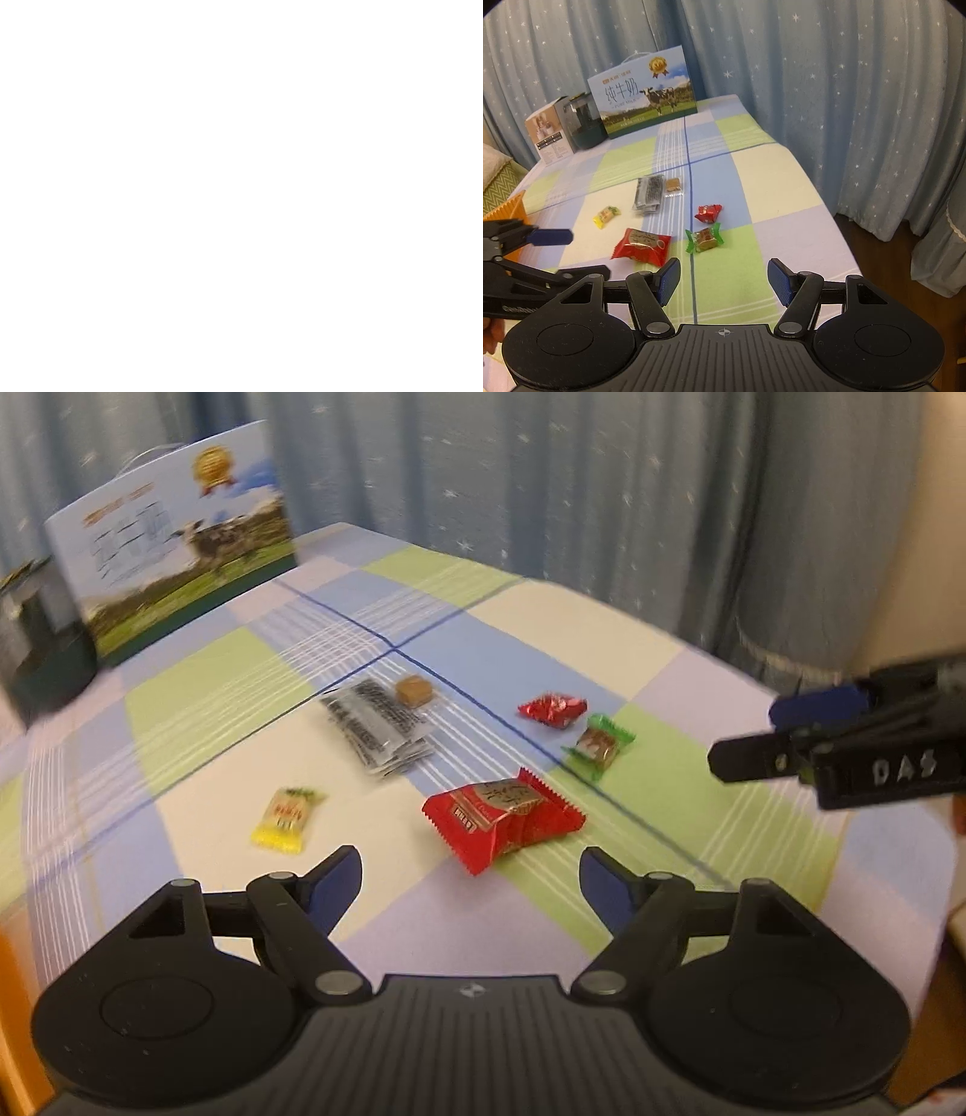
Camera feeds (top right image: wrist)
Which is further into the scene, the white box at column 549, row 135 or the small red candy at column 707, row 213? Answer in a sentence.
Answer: Of the white box at column 549, row 135 and the small red candy at column 707, row 213, the one with the larger depth is the white box.
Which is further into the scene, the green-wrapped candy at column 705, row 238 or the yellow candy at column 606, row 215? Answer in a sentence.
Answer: Of the green-wrapped candy at column 705, row 238 and the yellow candy at column 606, row 215, the one with the larger depth is the yellow candy.
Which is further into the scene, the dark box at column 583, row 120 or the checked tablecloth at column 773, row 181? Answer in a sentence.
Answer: Of the dark box at column 583, row 120 and the checked tablecloth at column 773, row 181, the one with the larger depth is the dark box.
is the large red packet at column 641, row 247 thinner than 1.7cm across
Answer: No
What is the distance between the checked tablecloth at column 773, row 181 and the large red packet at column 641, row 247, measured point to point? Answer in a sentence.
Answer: The distance from the checked tablecloth at column 773, row 181 to the large red packet at column 641, row 247 is 20.3cm.
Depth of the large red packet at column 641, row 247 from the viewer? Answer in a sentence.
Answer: The large red packet at column 641, row 247 appears at a camera distance of 23.9cm.
